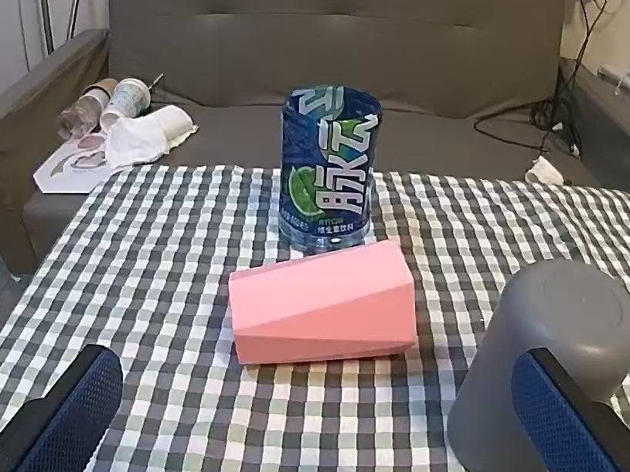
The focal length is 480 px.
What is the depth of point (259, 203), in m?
0.406
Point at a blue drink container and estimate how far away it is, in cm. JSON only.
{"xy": [331, 127], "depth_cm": 29.1}
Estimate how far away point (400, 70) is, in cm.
110.0
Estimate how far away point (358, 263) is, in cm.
25.5
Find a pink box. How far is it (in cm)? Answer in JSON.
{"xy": [339, 305], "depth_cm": 24.0}
